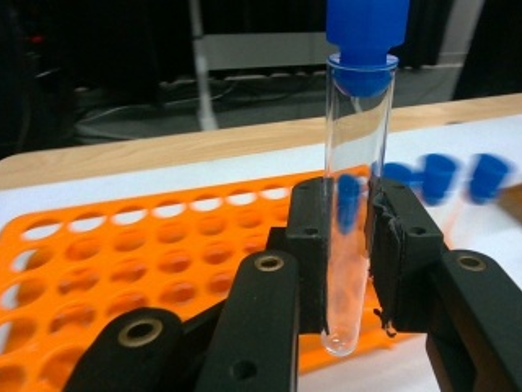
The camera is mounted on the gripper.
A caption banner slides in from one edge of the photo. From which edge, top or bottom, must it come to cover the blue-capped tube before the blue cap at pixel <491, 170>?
top

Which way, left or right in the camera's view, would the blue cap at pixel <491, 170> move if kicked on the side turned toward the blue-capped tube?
right

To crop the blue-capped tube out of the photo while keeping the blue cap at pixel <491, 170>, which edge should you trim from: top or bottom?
top

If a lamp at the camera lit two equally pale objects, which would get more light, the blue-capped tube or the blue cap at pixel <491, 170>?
the blue-capped tube

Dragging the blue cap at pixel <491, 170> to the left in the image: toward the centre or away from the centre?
toward the centre

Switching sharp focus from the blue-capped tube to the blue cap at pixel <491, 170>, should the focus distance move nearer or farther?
farther

